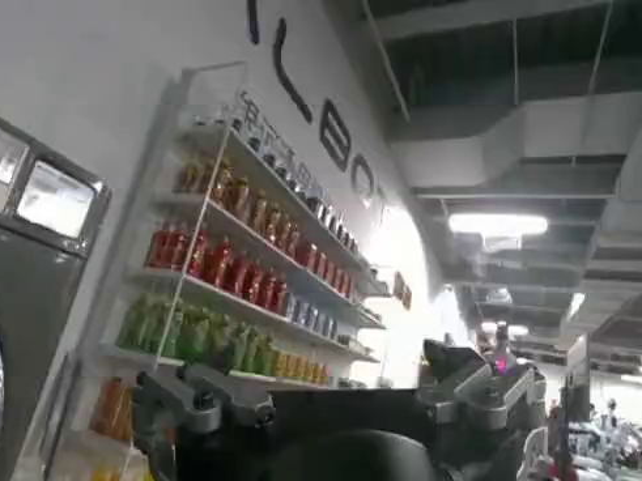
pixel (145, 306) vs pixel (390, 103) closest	pixel (145, 306)
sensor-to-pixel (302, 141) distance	3.25 m
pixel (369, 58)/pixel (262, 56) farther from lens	pixel (369, 58)
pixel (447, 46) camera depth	4.74 m
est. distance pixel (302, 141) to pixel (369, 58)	1.73 m
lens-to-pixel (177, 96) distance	2.05 m
